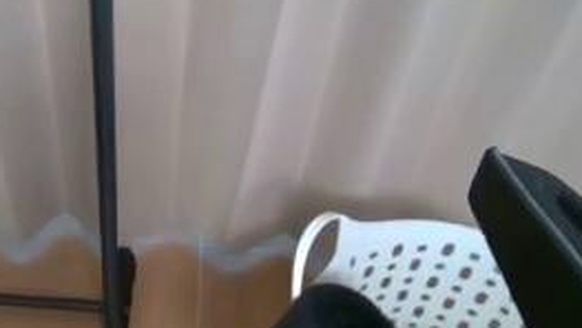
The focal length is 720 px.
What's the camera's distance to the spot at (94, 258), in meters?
I'd estimate 1.267 meters.

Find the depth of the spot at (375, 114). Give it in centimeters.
107.0 centimeters, roughly.

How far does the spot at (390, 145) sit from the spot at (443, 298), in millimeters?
My estimate is 235 millimeters.

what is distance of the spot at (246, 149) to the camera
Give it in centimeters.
Depth: 109.5 centimeters.

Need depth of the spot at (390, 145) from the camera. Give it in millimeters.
1116 millimeters.

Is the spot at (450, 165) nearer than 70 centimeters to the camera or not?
No.

